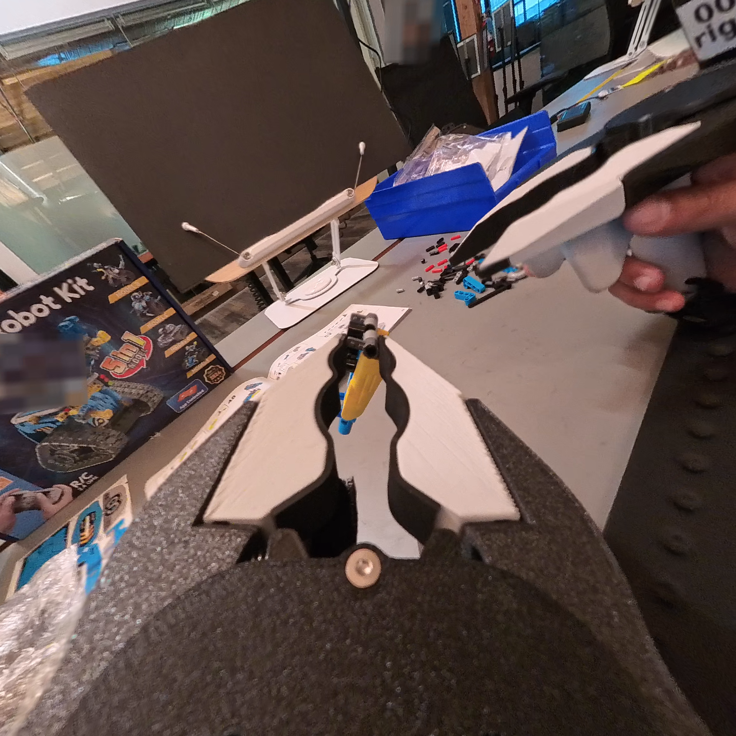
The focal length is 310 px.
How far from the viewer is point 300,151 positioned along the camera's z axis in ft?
1.546

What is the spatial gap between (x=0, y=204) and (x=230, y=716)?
451.3 cm

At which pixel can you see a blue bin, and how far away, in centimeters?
(450,191), 50.1 centimeters

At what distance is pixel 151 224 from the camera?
423 mm

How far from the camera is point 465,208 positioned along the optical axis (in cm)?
50.6

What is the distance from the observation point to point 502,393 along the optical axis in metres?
0.253

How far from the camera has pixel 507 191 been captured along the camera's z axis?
0.476 metres

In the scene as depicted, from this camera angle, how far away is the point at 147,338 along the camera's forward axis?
40.1cm

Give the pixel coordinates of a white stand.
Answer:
(318, 286)

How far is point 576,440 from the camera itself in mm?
201

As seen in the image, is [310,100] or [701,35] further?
[310,100]

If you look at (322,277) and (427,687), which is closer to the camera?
(427,687)

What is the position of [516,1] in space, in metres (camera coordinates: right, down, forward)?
(2.166, -5.347, 4.503)

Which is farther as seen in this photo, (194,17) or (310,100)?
(194,17)

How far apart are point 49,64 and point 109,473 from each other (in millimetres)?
4357

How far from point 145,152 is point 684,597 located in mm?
639

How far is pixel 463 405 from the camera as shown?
0.093 meters

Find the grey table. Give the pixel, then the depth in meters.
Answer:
(498, 378), 0.266 meters

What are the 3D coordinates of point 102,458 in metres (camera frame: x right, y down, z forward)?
(-0.352, 0.120, 0.410)
